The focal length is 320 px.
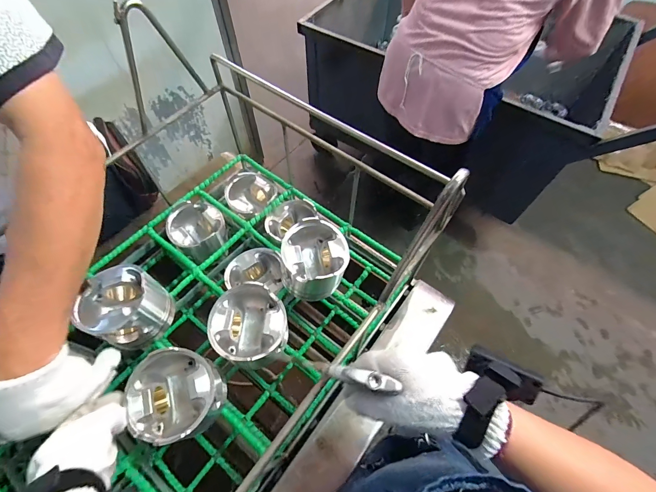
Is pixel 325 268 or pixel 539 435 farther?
pixel 325 268

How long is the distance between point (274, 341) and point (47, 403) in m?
0.257

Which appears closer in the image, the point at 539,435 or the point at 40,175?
the point at 539,435

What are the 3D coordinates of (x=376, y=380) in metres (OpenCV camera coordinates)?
(0.047, 0.128, 0.309)

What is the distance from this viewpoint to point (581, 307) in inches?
55.37

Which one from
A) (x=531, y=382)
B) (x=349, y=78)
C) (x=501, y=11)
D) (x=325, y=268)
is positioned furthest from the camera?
(x=349, y=78)

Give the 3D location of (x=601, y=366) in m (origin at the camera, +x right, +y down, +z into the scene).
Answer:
(1.116, 0.491, 1.319)

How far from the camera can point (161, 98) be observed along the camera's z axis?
1.107m

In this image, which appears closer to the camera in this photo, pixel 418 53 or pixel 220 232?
pixel 220 232

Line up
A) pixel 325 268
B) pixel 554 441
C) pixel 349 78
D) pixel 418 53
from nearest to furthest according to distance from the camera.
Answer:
pixel 554 441 → pixel 325 268 → pixel 418 53 → pixel 349 78

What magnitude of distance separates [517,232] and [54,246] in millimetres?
1670

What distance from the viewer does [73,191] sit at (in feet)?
1.156

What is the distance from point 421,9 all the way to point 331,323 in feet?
2.528

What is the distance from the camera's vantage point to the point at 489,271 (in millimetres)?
1475

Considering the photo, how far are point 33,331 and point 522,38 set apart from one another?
1.047 meters

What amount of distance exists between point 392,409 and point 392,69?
34.54 inches

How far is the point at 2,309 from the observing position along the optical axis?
31.8cm

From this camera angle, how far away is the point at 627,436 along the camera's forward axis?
116.3cm

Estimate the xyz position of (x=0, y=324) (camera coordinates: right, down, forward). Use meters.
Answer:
(-0.323, 0.077, 0.319)

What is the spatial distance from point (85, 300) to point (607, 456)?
26.36 inches

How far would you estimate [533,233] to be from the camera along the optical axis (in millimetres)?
1609

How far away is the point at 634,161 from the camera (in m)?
1.848

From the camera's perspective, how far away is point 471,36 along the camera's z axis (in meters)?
0.747
